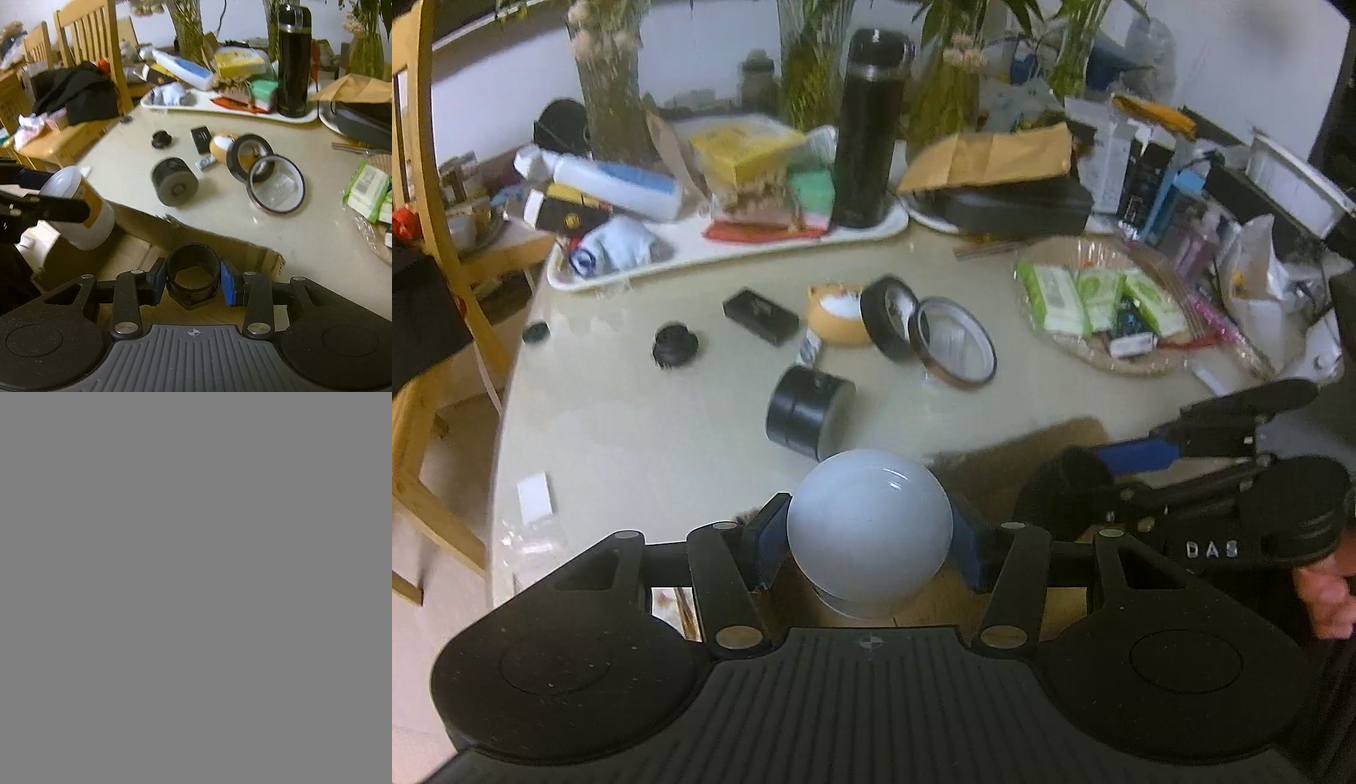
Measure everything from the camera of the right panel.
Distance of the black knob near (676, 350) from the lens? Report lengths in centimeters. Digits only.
33.9

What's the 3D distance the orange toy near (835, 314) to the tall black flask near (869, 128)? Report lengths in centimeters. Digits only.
22.8

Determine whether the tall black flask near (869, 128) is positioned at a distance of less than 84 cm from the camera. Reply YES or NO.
YES.

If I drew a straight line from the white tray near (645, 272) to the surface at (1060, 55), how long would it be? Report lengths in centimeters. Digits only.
73.4

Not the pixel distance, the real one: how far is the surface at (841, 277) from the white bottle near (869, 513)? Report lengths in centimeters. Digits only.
35.9

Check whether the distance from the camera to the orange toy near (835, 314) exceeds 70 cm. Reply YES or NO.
NO.

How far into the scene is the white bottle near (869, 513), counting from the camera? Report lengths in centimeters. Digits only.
12.6

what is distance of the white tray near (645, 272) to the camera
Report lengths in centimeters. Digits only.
39.3

